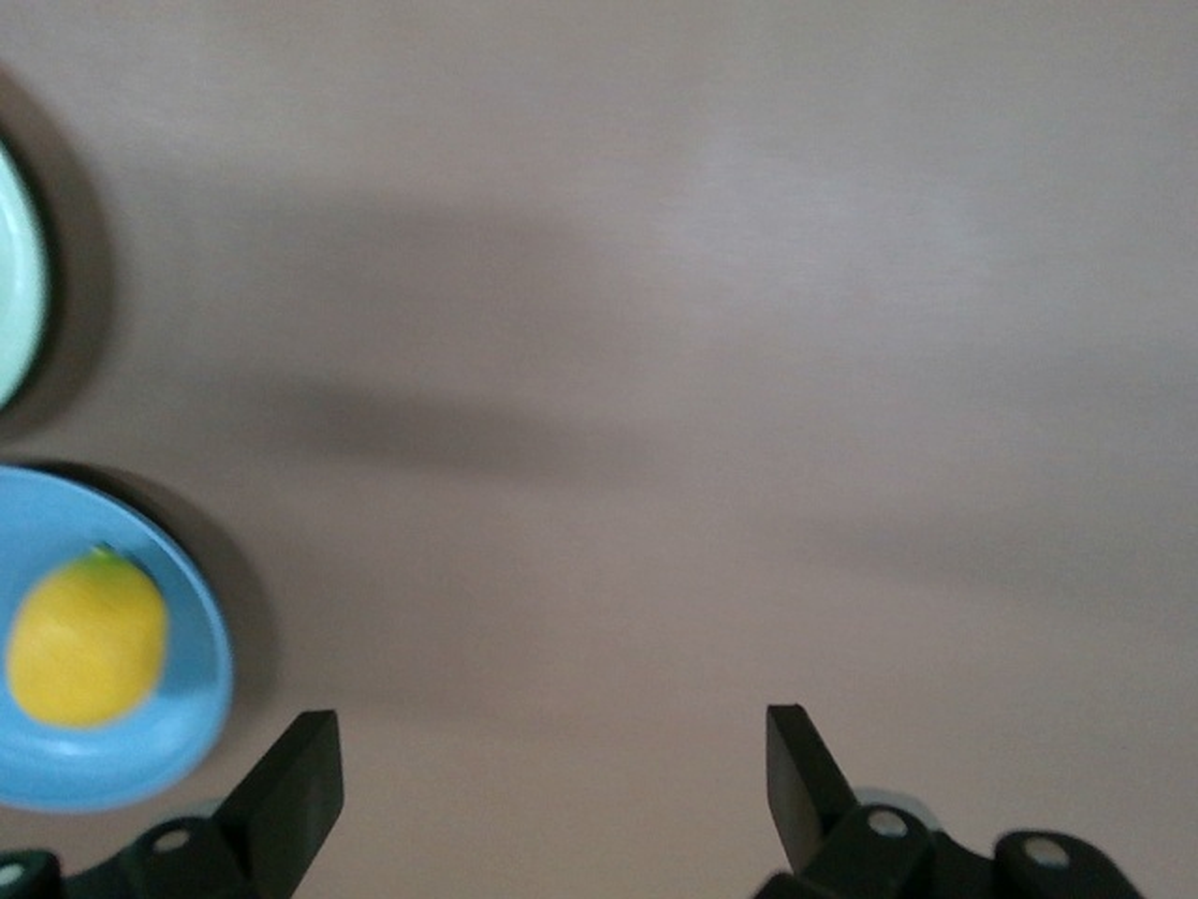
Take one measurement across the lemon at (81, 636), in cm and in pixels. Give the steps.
Physical span: about 7.5 cm
Opposite edges: (45, 579), (128, 710)
Span in the image = sqrt((128 - 45)^2 + (710 - 579)^2) = 155 px
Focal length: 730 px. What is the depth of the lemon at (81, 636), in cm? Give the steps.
Depth = focal length * physical span / span in the image = 730 * 7.5 / 155 = 35.3 cm
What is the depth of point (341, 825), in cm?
43.4
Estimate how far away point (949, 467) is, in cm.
37.6
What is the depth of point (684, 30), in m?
0.316
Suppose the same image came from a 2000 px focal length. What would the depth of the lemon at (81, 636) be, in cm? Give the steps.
Depth = focal length * physical span / span in the image = 2000 * 7.5 / 155 = 96.8 cm
